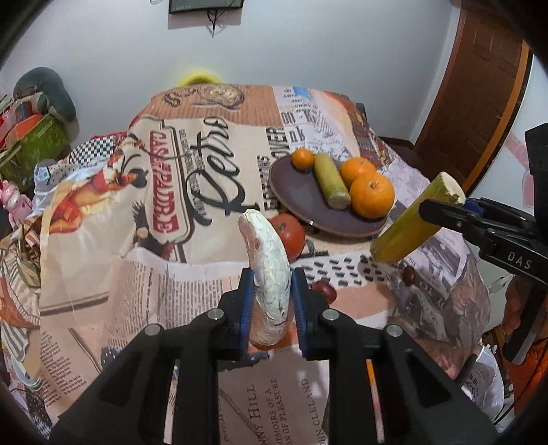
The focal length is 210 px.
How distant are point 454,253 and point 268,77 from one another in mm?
1329

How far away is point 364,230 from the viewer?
262 mm

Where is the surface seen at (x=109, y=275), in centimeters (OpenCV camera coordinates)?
(-19.9, 6.5, 19.0)

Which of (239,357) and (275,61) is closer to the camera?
(239,357)

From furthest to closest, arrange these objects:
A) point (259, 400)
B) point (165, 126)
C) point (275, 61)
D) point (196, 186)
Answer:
point (275, 61) > point (165, 126) > point (196, 186) > point (259, 400)

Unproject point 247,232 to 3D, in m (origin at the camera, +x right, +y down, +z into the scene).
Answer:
(-0.017, 0.007, 0.130)

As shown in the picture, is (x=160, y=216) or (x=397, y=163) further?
(x=397, y=163)

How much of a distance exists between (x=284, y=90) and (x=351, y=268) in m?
0.55

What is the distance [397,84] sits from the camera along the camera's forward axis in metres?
1.30

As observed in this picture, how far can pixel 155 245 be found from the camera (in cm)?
20.7

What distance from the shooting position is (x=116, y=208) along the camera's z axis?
21.7 cm

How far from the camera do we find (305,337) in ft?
0.23

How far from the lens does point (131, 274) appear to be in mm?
173

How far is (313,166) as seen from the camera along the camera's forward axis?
1.096 feet

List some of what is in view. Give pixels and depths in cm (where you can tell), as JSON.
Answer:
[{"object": "wooden door", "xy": [480, 103]}, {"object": "dark round plate", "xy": [298, 192], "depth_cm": 30.1}, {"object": "printed newspaper-style cloth", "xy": [171, 223], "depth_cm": 24.5}, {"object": "curved white peel slice", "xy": [269, 270], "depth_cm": 10.9}, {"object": "tomato", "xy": [291, 233], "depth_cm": 21.4}]

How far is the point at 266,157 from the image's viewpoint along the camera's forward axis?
36.6 centimetres

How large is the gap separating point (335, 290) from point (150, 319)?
0.18 metres

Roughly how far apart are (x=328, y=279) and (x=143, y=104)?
138.8 centimetres
